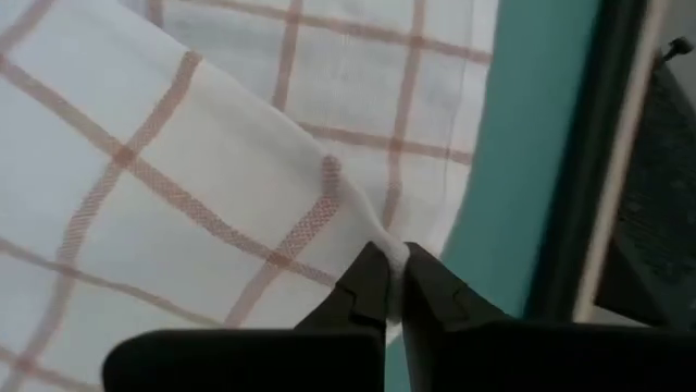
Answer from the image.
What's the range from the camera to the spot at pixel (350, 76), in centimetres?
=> Roughly 16.2 cm from the viewpoint.
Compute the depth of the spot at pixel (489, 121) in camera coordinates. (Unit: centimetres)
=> 18.7 cm.
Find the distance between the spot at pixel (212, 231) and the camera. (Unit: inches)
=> The camera is 5.9 in from the spot at pixel (212, 231).
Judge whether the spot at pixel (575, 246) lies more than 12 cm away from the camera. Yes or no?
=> Yes
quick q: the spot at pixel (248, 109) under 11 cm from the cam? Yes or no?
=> No
